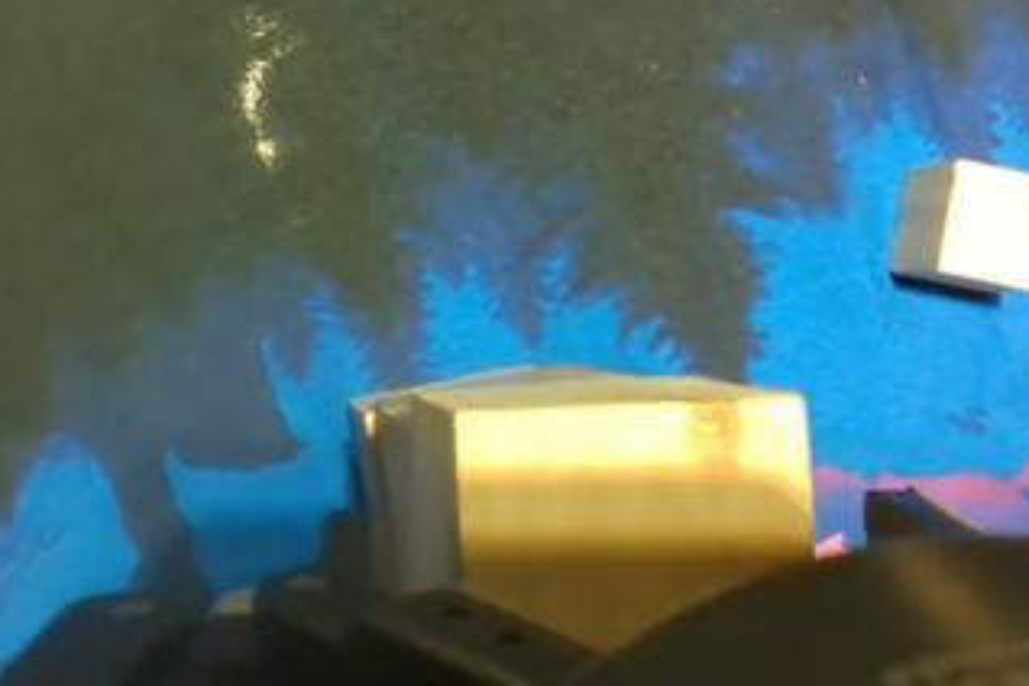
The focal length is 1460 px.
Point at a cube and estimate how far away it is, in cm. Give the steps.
Pixel: (985, 211)
Edge pixels: (968, 290), (991, 166)
Span in the image = √((991 − 968)² + (290 − 166)²) = 126 px
True span ≈ 3.2 cm
Depth = focal length × true span ÷ span in the image = 1460 × 3.2 ÷ 126 = 37.1 cm
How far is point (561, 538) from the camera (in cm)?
17.8
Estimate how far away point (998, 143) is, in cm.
40.6
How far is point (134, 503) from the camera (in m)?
0.378
